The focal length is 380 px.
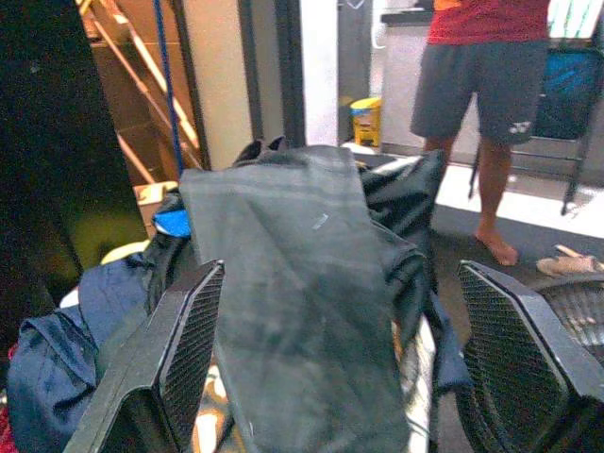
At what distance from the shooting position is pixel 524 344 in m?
0.079

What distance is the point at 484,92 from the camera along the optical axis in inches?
45.14

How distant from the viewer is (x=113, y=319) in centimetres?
26.1

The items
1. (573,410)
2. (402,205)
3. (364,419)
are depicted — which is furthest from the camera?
(402,205)

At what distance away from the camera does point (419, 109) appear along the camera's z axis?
125.5 cm

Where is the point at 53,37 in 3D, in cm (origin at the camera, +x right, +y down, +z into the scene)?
(-23.2, -17.4, 35.7)

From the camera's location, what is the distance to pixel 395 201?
0.277 metres

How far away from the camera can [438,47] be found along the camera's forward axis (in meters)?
1.154

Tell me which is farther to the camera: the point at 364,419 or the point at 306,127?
the point at 306,127

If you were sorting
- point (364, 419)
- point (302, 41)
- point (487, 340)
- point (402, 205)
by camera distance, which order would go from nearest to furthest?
1. point (487, 340)
2. point (364, 419)
3. point (402, 205)
4. point (302, 41)

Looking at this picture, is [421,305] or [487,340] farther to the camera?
[421,305]

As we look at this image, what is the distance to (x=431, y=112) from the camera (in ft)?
4.013

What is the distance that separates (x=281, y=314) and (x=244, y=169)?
4.62 inches

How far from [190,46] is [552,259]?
4.293 feet

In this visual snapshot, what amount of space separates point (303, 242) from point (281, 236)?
15 mm

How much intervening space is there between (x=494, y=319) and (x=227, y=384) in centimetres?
16.3

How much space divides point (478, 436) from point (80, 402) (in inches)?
17.38

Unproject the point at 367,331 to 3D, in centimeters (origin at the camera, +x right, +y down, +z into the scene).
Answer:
(3.9, 6.5, 22.7)

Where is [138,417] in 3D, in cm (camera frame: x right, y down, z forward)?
(-2.9, 3.4, 6.7)

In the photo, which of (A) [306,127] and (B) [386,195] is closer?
(B) [386,195]

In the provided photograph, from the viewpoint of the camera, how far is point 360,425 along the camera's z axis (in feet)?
0.691

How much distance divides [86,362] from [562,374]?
0.264 meters

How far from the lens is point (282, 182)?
0.275 metres
